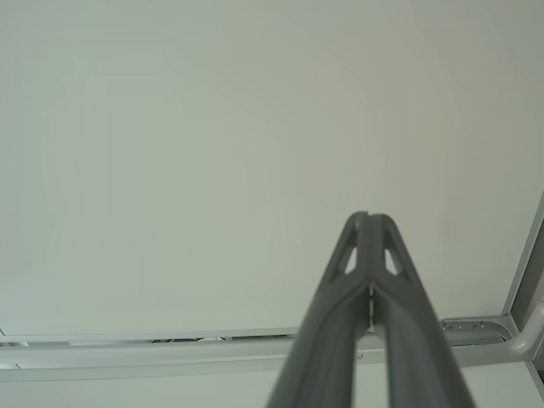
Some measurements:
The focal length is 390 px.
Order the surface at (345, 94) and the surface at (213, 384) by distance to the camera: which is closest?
surface at (345, 94)

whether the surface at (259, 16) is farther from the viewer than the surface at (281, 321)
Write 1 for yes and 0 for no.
0

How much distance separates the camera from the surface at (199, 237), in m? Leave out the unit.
0.783

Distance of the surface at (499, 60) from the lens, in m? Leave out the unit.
0.532

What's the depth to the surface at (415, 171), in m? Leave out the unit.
0.659

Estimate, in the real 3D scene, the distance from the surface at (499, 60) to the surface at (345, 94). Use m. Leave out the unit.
0.248

